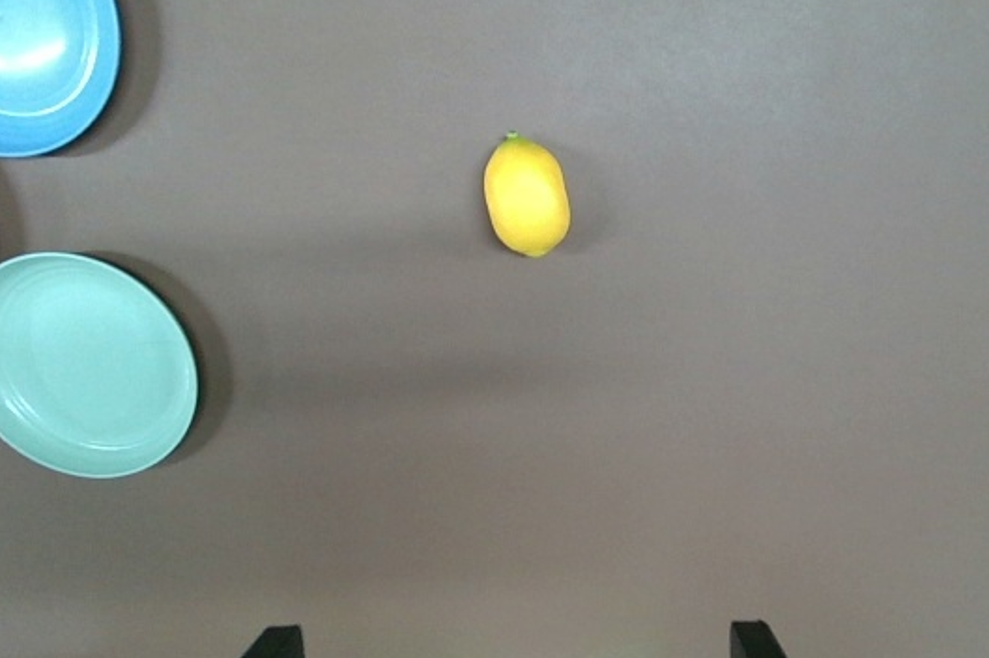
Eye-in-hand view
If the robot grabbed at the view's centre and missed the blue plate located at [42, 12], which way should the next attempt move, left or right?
left

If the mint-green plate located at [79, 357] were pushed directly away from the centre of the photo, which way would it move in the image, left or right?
left

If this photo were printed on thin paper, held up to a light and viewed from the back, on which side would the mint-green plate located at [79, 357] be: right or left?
right

